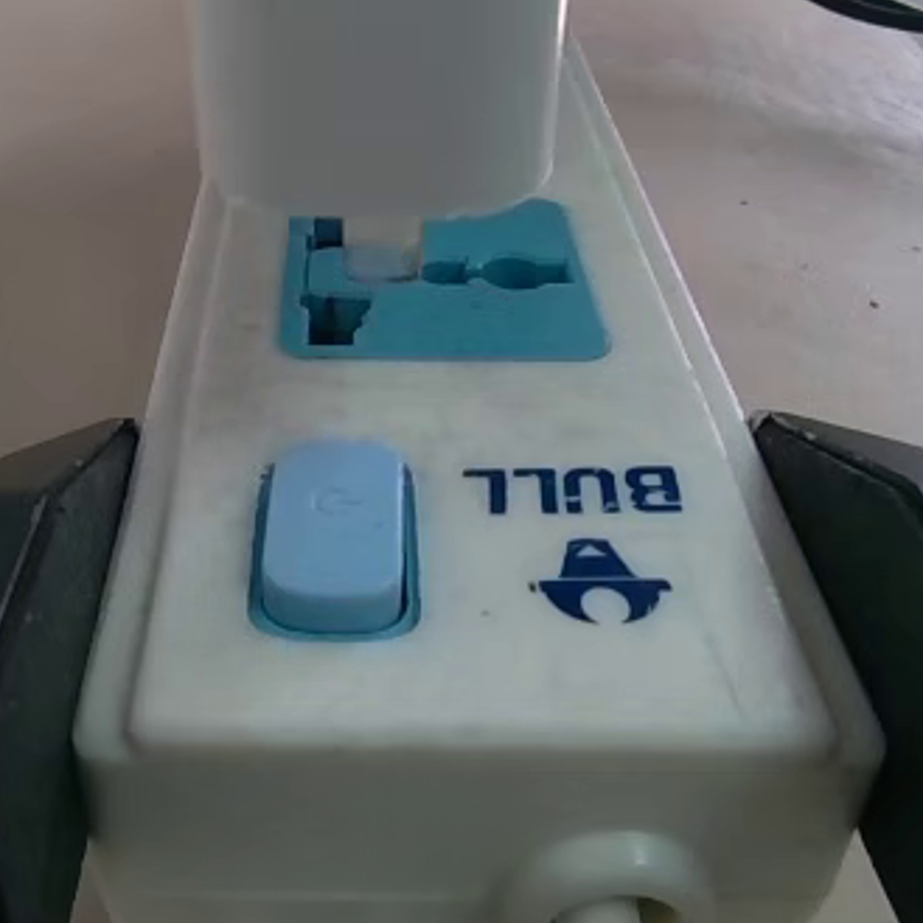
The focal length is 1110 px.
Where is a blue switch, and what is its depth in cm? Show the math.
Location: (338, 514)
Opposite edges: (259, 540), (411, 540)
Span in the image = 411 − 259 = 152 px
Physical span ≈ 1.2 cm
Depth = focal length × physical span / span in the image = 1110 × 1.2 / 152 = 8.8 cm
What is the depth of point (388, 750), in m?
0.075
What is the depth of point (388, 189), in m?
0.075
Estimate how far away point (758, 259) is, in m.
0.198
